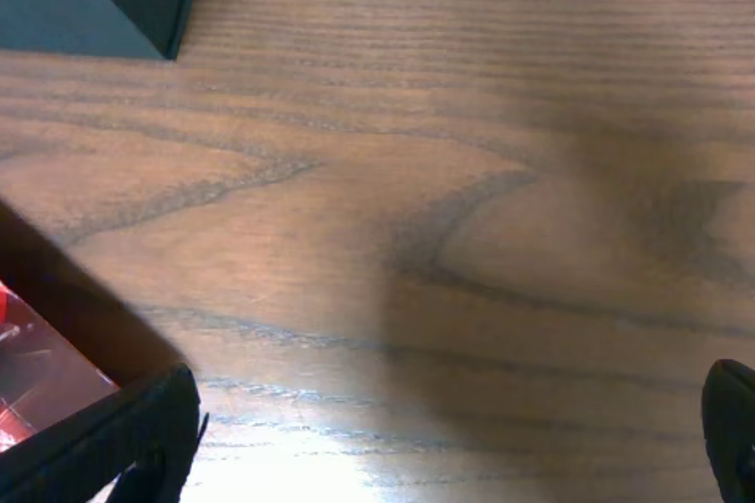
The gap between the jaw tips and the red packet at pixel (16, 380) is about 12 cm.
